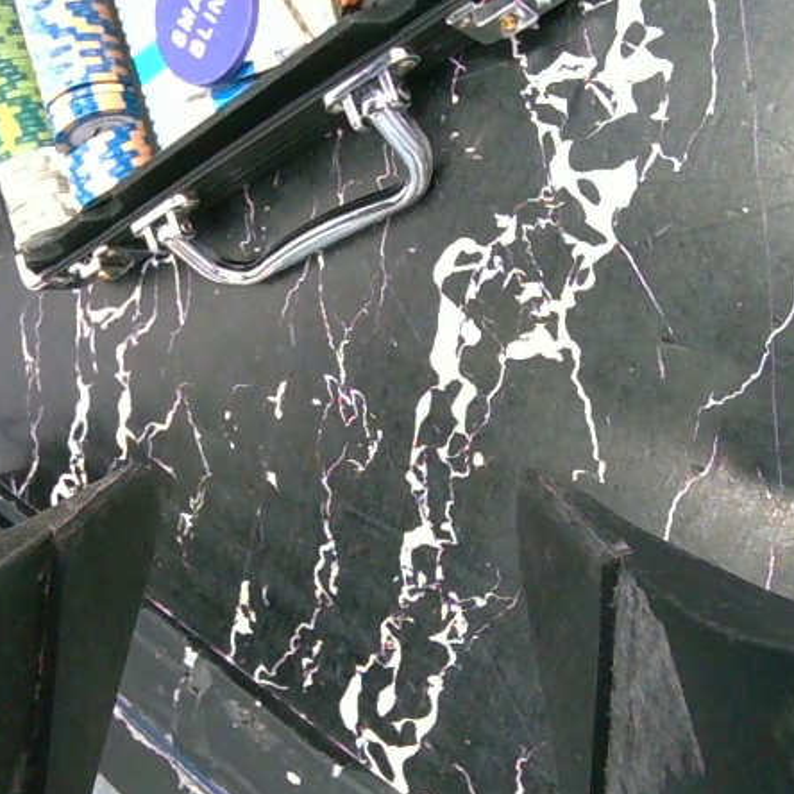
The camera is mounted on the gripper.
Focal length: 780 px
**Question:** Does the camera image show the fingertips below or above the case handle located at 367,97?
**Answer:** below

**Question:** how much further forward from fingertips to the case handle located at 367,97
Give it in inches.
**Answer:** 5.4

